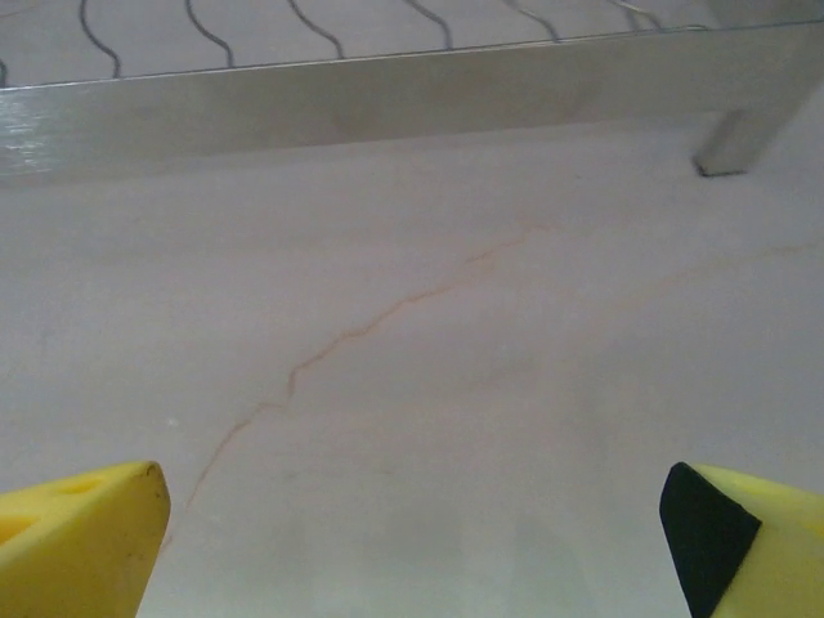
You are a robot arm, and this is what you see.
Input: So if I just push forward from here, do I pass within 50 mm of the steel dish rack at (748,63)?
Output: No.
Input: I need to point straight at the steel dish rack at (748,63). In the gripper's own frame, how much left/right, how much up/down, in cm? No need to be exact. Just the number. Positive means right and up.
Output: 10, 7
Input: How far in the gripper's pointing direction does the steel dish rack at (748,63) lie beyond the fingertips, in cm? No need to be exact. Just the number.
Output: 10
